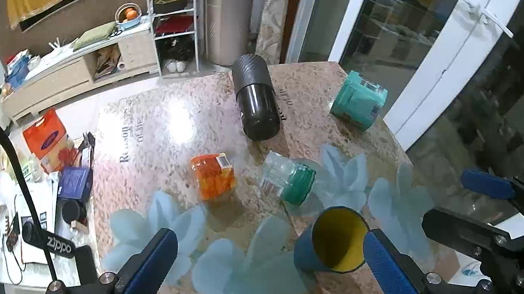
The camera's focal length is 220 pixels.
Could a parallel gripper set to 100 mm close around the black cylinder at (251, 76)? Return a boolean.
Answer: true
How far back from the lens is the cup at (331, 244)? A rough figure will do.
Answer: about 301 mm
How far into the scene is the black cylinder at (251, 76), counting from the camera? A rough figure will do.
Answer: about 387 mm
